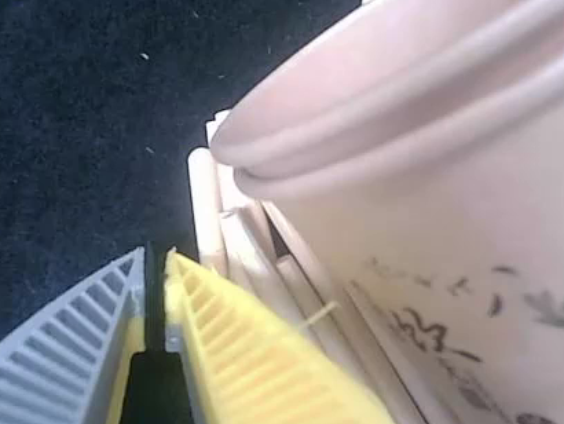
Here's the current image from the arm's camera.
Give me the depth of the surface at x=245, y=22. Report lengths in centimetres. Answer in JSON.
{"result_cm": 13.7}
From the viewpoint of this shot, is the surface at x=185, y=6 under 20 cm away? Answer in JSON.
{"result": true}
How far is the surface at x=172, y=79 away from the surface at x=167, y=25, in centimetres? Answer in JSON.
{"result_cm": 1.2}
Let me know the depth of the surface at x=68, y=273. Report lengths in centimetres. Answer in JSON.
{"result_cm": 13.2}
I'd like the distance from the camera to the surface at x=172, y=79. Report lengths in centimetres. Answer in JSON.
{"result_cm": 13.4}
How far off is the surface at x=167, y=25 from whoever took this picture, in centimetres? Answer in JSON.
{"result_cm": 13.3}
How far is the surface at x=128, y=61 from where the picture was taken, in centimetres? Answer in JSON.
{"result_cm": 13.2}
